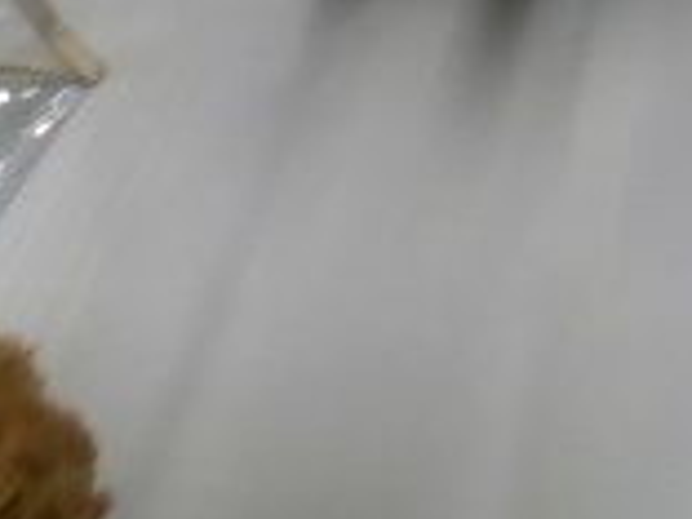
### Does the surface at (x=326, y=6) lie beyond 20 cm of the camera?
Yes

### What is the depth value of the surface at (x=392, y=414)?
27.3 cm

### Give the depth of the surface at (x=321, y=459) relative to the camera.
26.8 cm

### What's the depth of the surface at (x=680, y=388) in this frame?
26.6 cm

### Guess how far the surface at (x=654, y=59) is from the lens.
33.7 cm

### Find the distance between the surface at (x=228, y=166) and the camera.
33.4 cm

